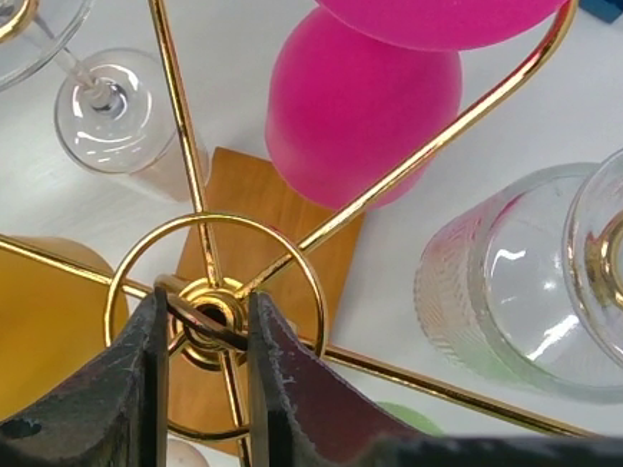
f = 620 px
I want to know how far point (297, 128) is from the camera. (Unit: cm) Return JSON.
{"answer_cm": 24.4}
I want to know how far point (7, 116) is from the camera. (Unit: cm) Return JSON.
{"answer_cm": 48.0}
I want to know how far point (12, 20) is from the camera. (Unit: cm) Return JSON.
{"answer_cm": 14.4}
